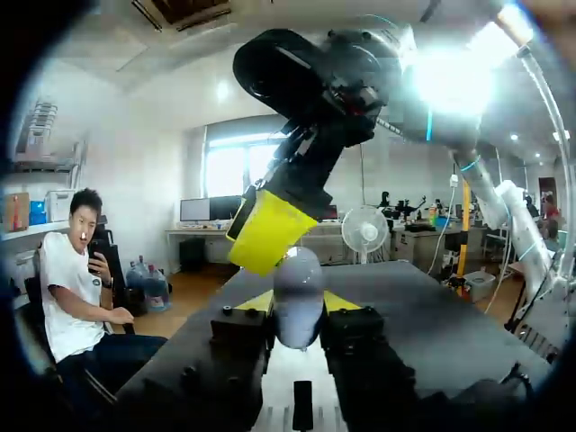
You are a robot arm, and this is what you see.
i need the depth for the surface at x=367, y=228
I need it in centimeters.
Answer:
112.9 centimeters
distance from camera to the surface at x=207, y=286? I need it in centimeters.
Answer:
214.4 centimeters
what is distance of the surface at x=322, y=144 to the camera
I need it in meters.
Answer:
0.106 meters
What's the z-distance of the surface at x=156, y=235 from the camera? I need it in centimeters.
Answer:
215.8 centimeters
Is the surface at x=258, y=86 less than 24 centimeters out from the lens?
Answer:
Yes
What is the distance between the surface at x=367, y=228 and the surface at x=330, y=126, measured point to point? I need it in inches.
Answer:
43.8 inches
